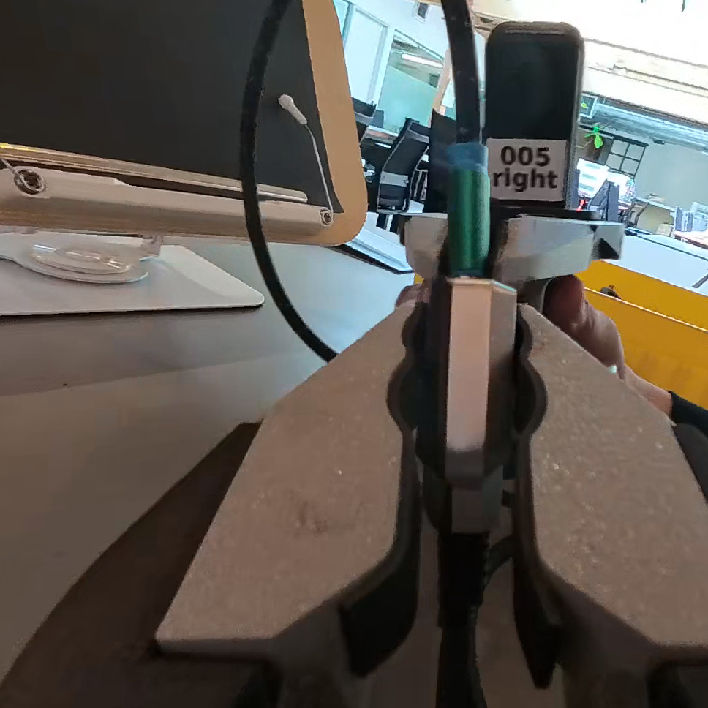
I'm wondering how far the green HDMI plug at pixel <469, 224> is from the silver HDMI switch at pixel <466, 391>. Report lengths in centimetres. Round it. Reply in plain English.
My estimate is 5 centimetres.

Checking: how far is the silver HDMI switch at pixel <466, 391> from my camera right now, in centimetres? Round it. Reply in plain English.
It's 11 centimetres away.

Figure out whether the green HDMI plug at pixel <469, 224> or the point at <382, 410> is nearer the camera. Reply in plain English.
The point at <382, 410> is in front.

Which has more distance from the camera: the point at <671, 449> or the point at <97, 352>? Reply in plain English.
I think the point at <97, 352>.

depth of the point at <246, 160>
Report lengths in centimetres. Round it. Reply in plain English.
That's 23 centimetres.

